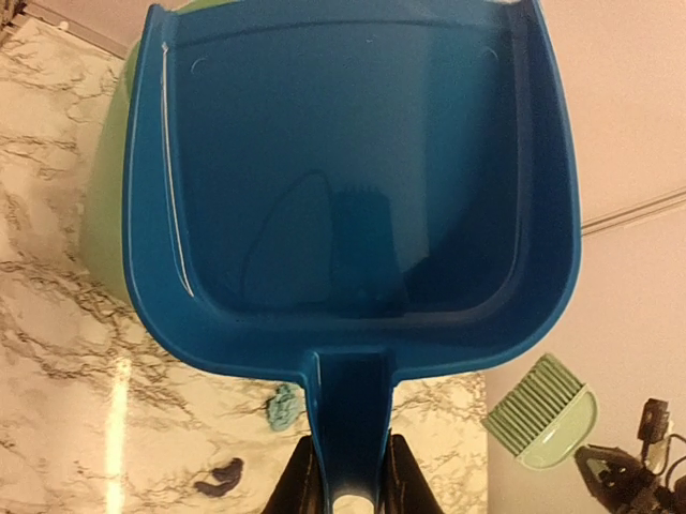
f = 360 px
**Question:** What's the distance from my viewpoint to the spot at pixel [404, 213], in cm? Roughly is fine. Leave out the unit.
**Answer:** 10

**Question:** What's the distance from my viewpoint to the spot at pixel [319, 247], in cm? Roughly is fine. Leave out the unit.
**Answer:** 10

**Question:** What's the distance from my viewpoint to the spot at pixel [639, 362], in cm? Roughly is fine. Leave out the unit.
**Answer:** 63

